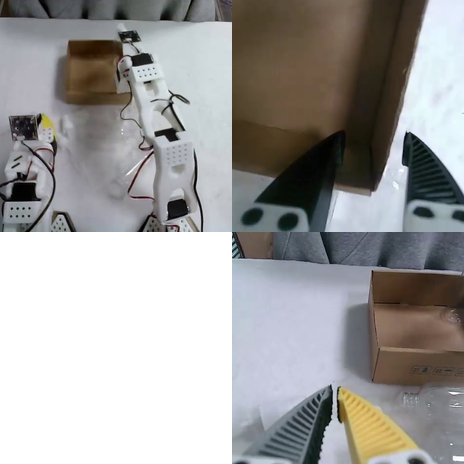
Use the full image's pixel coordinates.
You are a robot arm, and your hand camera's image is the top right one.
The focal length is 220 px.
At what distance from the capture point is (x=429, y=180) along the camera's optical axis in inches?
3.73

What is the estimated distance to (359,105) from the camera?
16.3 centimetres

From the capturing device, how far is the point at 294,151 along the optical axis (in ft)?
0.463

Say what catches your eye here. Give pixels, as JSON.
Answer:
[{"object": "cardboard box", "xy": [391, 86]}]

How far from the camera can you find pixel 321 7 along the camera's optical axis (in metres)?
0.148

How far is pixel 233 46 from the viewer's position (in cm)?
16.2

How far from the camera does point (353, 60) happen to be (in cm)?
15.5

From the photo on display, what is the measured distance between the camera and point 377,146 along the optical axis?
143 mm

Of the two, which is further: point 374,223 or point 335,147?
point 374,223

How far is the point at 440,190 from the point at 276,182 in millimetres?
66

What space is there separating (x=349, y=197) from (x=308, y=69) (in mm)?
102

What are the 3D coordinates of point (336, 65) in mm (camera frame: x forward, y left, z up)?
(158, 8, 36)

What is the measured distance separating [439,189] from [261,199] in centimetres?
6.8

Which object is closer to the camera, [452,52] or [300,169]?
[300,169]

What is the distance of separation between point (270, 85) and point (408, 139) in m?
0.106

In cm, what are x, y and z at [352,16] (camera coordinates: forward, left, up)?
(14.8, -0.3, 6.6)

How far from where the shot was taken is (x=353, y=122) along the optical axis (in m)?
0.167

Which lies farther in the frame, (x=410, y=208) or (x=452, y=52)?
(x=452, y=52)
